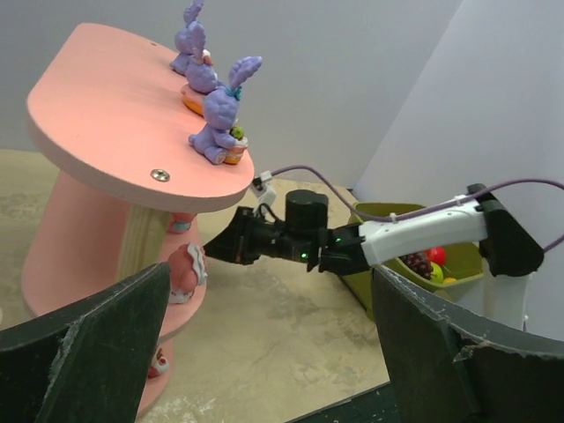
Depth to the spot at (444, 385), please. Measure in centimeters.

about 8.1 cm

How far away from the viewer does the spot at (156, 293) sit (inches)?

about 5.2 in

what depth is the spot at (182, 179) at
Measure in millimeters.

about 250 mm

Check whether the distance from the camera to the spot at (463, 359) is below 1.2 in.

nope

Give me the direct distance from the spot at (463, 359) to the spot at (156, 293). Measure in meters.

about 0.106 m

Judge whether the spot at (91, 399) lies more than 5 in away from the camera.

nope

